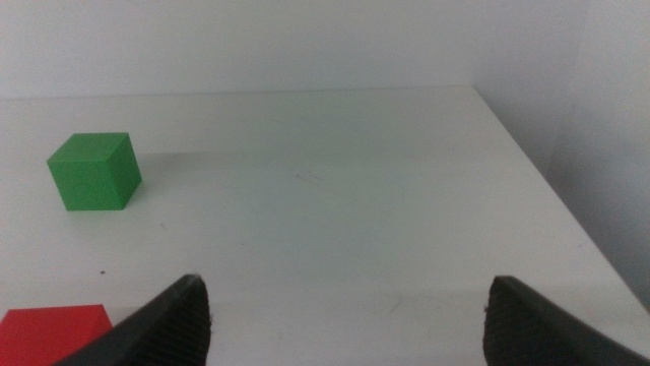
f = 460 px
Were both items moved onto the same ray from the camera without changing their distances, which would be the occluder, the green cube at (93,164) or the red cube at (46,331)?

the red cube

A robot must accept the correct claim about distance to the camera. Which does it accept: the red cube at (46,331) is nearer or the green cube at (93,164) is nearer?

the red cube is nearer

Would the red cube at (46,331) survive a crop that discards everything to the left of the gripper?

no

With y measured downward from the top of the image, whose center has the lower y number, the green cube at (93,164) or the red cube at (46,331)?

the green cube

